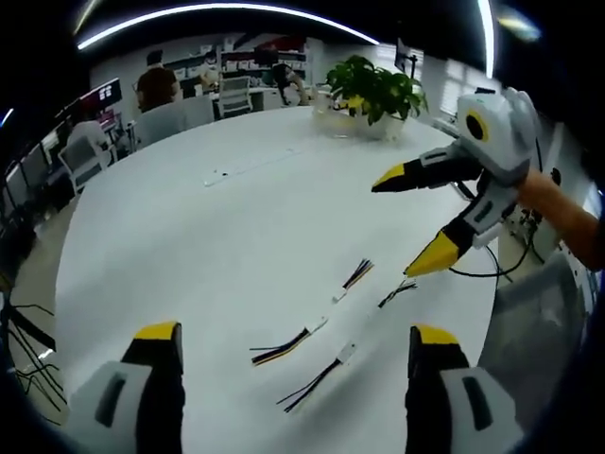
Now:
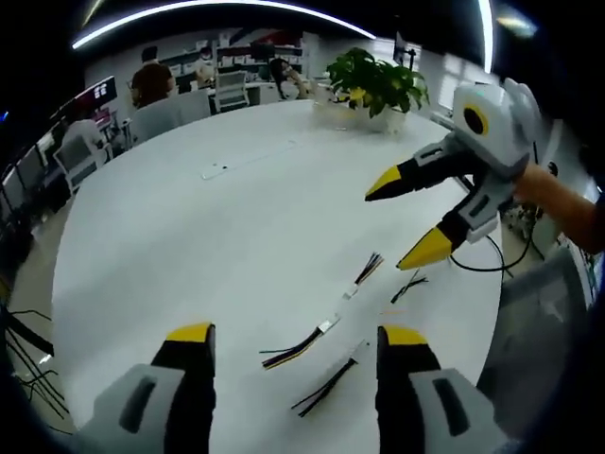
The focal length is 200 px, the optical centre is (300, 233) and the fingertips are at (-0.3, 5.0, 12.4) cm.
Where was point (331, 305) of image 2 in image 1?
[320, 308]
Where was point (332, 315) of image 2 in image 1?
[319, 317]
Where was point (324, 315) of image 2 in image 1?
[313, 318]
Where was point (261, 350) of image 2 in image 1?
[251, 347]
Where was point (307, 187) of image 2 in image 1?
[304, 194]
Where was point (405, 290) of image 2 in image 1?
[393, 296]
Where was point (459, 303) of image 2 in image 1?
[451, 308]
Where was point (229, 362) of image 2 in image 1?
[220, 358]
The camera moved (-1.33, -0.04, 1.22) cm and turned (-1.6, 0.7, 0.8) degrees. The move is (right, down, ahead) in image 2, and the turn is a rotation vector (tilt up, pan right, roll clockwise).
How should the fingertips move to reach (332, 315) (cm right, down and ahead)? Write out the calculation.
Same point in image 1: (319, 317)
Lens distortion: small
Corrected for the turn = (319, 317) rotated by (1.6, -0.7, -0.8) degrees = (317, 310)
Parallax in x = 317 - 332 = -15 px
Pixels from centre = 317 - 300 = 17 px
Depth = (focal length * move right - pixels from centre * move ahead) / parallax = (200 * (-1.33) - 17 * 1.22) / (-15) = (-266 - 20.74) / (-15) = -286.74 / (-15) = 19.1 cm
Right of the camera: about 3.3 cm
Down from the camera: about 8.3 cm
Offset = (right, down, depth) - fingertips = (3.3, 8.3, 19.1) - (-0.3, 5.0, 12.4) = (3.6, 3.3, 6.7) cm
Is that point where the fingertips would close? no
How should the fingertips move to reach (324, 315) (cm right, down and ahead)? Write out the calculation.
Same point in image 1: (313, 318)
Lens distortion: too large to triangulate
Depth by eye: about 19.9 cm
Right of the camera: about 2.6 cm
Down from the camera: about 8.6 cm
Offset = (right, down, depth) - fingertips = (2.6, 8.6, 19.9) - (-0.3, 5.0, 12.4) = (2.9, 3.6, 7.5) cm
Is that point where the fingertips would close? no
